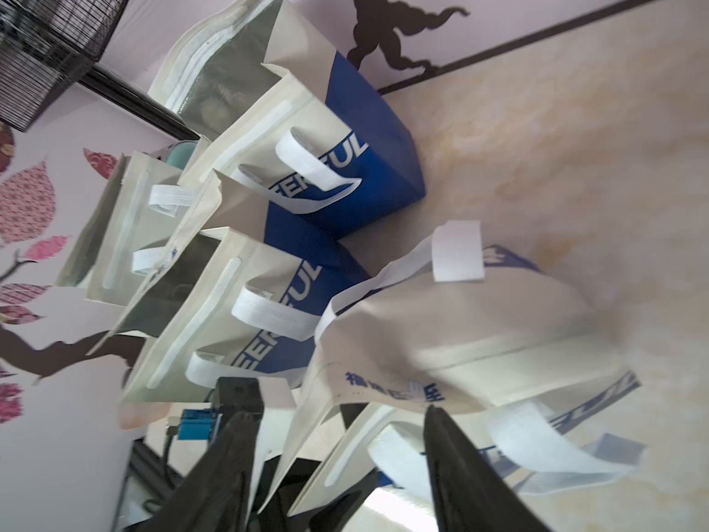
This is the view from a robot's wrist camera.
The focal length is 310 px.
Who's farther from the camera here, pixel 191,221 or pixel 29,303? pixel 29,303
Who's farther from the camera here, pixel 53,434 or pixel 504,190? pixel 53,434
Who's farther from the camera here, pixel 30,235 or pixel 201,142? pixel 30,235
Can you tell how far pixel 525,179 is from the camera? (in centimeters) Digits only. 38.7
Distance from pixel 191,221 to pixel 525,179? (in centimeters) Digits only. 38.0
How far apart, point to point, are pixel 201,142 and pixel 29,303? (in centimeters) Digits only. 54.9
